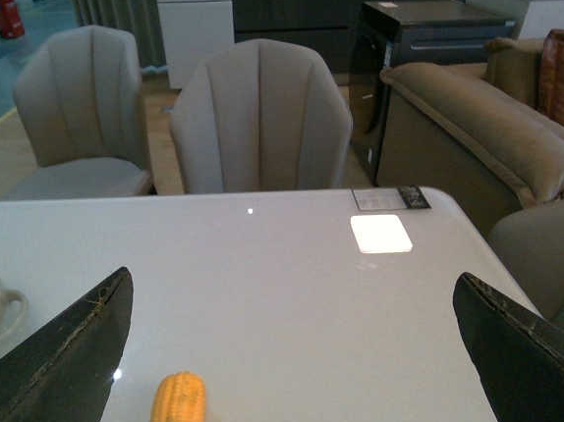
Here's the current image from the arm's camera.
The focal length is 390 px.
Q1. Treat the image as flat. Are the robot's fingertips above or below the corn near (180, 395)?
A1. above

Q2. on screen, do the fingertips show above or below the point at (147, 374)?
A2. above

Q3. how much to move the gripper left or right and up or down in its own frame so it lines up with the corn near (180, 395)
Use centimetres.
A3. left by 8.4, down by 27.7

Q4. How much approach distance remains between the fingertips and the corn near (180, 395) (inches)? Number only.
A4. 5.8

